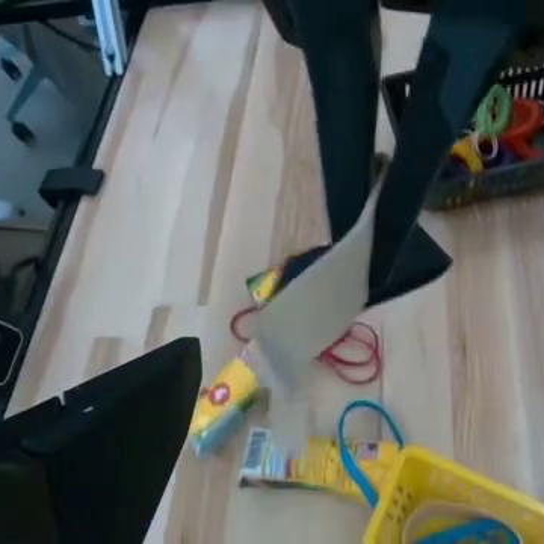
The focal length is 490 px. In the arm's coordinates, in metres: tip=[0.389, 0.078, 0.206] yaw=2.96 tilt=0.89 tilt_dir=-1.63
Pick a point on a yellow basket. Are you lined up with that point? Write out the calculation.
Yellow basket: at (428, 478)
Going straight down, the gripper lands at: (402, 467)
Offset right in the image ≈ 0.013 m
Offset up in the image ≈ -0.003 m
Image right, in the arm's axes = (cos(yaw), sin(yaw)) = (cos(2.96), sin(2.96)) = (-0.984, 0.181)
Image up, in the arm's axes = (-sin(yaw), cos(yaw)) = (-0.181, -0.984)
Move = offset right × image right + offset up × image up = 0.013 × (-0.984, 0.181) + (-0.003) × (-0.181, -0.984) = (-0.012, 0.005) m
Goal = tip + move = (0.389, 0.078) + (-0.012, 0.005) = (0.377, 0.083) m
Length of the move = √((-0.012)² + 0.005²) = 0.013 m
Lined up (within 0.02 m)? 0.013 < 0.02, so yes
